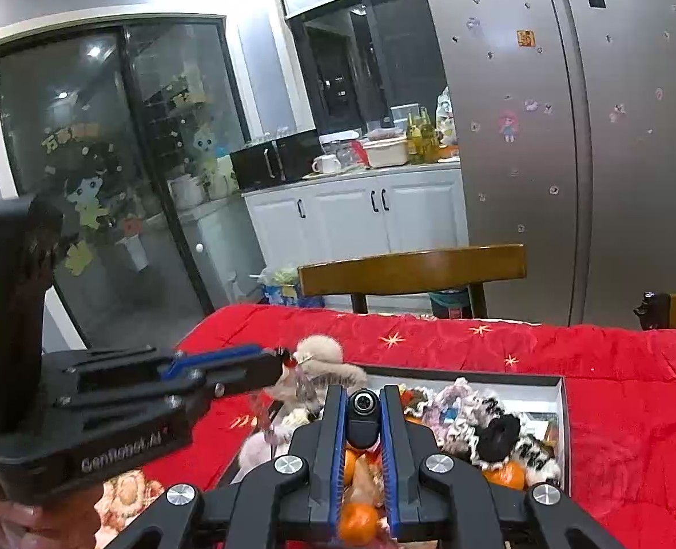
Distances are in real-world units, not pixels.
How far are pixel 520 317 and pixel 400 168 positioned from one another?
0.85 meters

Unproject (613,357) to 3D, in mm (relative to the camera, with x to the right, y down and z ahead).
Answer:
(336, 95, 324)

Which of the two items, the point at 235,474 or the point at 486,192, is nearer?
the point at 235,474

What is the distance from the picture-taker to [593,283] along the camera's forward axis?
0.97 meters

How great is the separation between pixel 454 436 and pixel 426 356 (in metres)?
0.16

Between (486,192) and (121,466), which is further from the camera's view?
(486,192)

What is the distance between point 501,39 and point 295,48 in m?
1.54

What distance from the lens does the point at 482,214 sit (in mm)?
1095

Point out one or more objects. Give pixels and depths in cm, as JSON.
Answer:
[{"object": "tray", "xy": [563, 404], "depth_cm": 27.1}, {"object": "red blanket", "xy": [649, 432], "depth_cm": 21.9}]

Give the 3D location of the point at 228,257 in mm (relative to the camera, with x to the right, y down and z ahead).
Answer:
(-706, -116, 2200)

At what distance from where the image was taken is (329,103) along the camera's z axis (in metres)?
2.02

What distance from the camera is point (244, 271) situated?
7.587ft

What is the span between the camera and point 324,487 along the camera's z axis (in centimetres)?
6.9

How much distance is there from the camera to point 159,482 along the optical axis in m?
0.33

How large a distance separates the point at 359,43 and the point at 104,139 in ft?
4.82

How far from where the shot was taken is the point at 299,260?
2.10 m

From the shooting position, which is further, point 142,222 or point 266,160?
point 266,160

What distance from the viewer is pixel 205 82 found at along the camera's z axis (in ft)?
6.15
